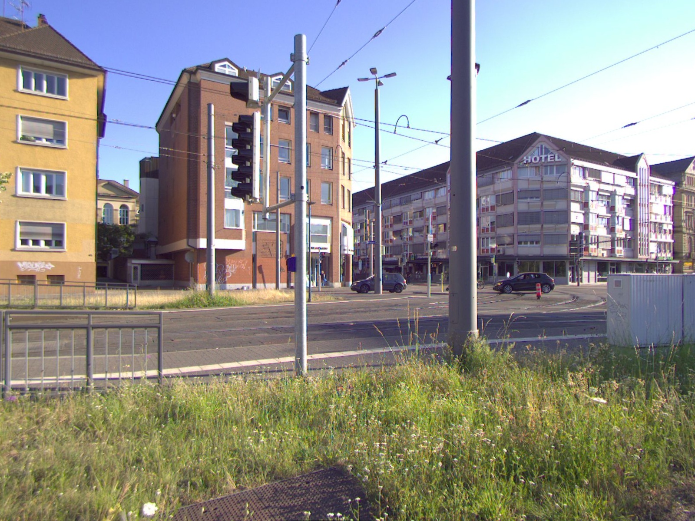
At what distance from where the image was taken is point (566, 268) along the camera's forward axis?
60179mm

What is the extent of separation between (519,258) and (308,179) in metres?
44.0

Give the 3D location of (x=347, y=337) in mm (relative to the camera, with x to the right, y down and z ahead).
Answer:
(-16, 1487, 8575)

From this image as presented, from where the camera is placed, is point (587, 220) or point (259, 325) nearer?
point (259, 325)

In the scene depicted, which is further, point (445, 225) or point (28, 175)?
point (28, 175)

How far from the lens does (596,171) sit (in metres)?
63.4

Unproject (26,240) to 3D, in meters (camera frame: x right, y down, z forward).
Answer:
(-21.02, -1.28, 26.92)

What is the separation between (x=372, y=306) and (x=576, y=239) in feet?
164

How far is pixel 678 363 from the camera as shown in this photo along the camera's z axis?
569 cm

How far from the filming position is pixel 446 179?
616 centimetres

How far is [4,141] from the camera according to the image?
86.1 feet

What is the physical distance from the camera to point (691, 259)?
265ft

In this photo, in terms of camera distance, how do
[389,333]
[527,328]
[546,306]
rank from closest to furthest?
[389,333] → [527,328] → [546,306]

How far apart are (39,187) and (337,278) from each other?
24.8 metres

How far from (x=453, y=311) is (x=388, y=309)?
895 centimetres

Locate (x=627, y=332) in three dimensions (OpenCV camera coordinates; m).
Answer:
(4.25, 1.07, 6.75)

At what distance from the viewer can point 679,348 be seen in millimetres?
6503

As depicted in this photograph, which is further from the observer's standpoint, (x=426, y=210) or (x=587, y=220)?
(x=426, y=210)

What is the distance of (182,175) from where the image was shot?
1351 inches

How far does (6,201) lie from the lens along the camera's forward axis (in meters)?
26.2

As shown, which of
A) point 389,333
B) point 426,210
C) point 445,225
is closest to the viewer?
point 445,225

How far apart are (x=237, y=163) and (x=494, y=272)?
6185 centimetres

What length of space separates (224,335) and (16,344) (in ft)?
12.4
